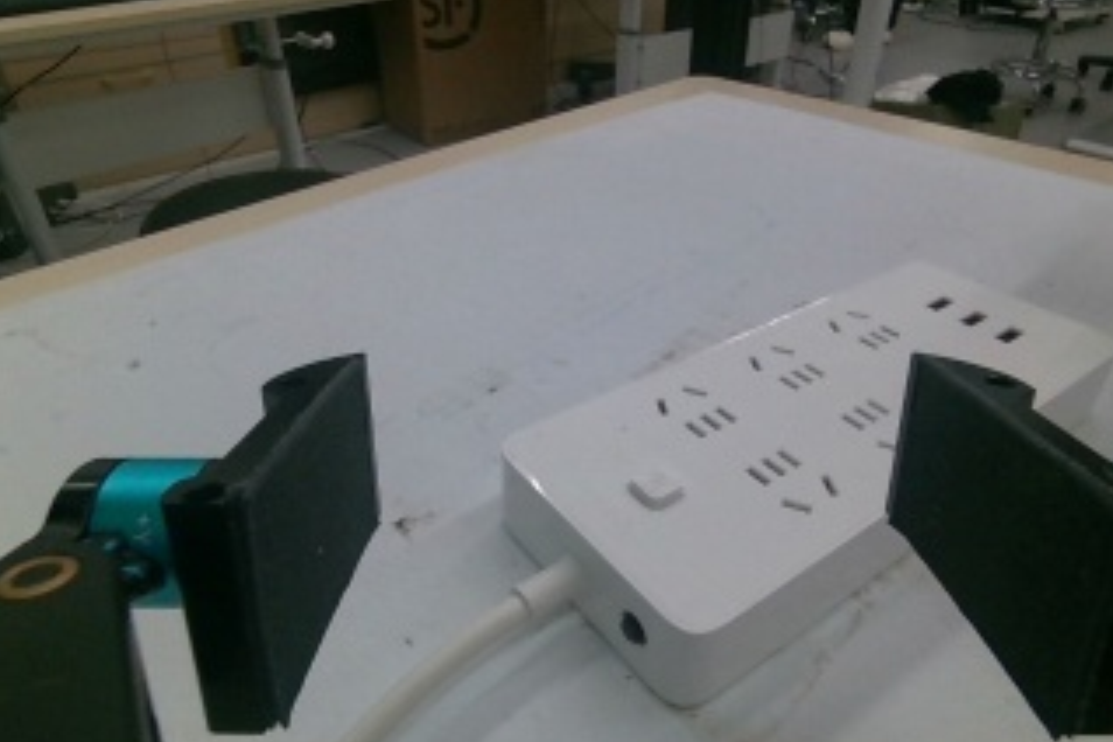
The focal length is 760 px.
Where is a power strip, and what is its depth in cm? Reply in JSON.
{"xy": [705, 481], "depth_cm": 21.0}
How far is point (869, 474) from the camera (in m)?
0.21
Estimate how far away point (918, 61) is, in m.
2.81
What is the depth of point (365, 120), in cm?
259.4
